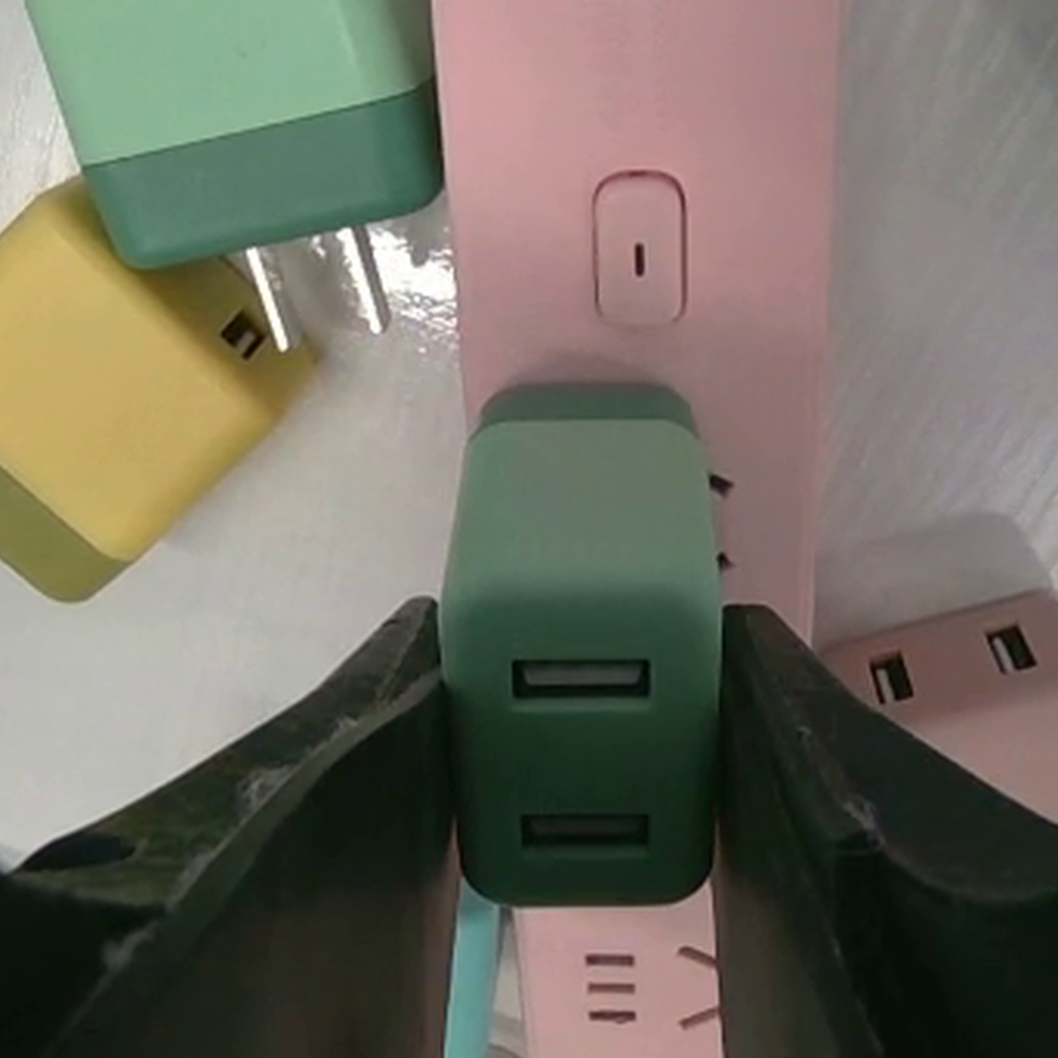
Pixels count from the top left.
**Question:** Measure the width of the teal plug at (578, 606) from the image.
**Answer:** Around 2.5 cm, I'd say.

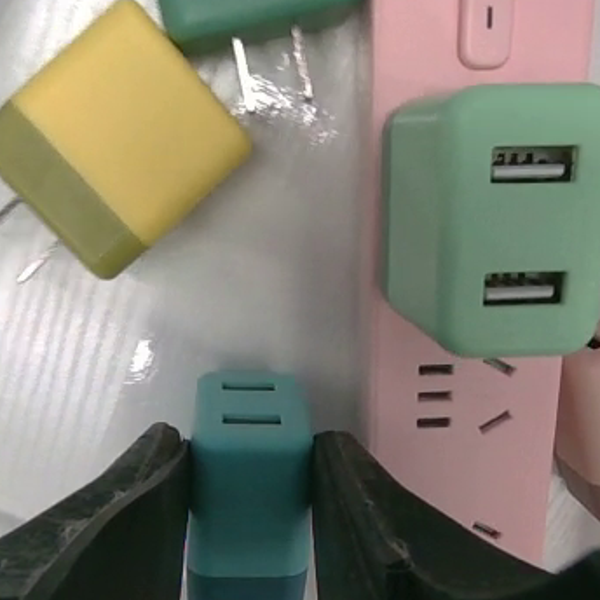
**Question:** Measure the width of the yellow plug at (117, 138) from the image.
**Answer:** Around 4.3 cm, I'd say.

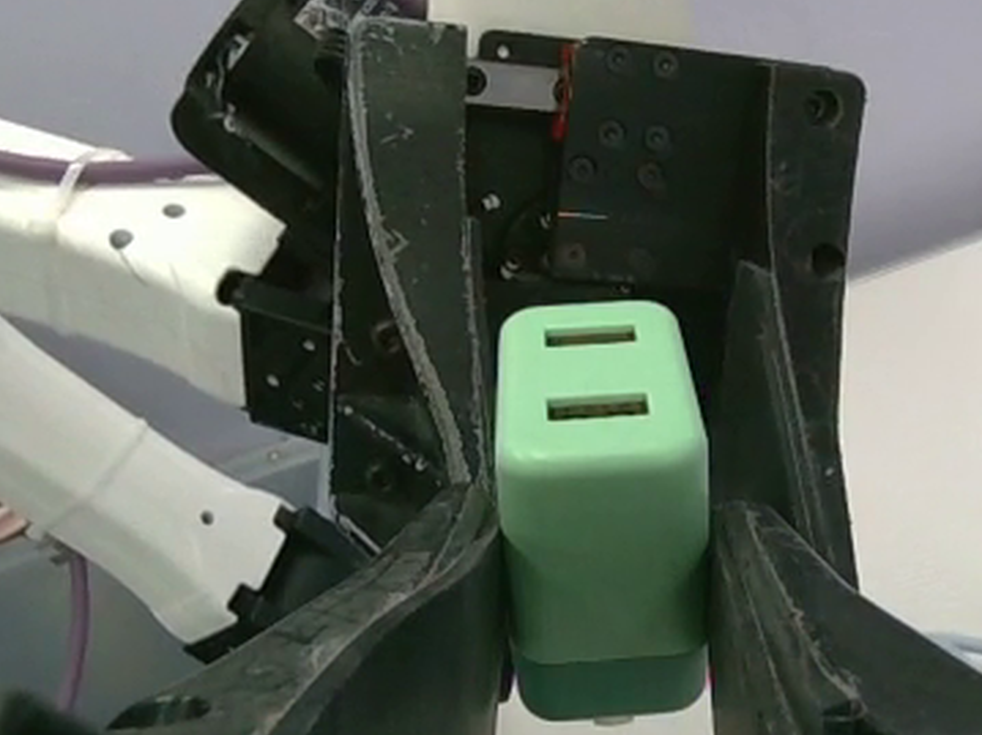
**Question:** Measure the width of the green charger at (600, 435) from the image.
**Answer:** Around 2.4 cm, I'd say.

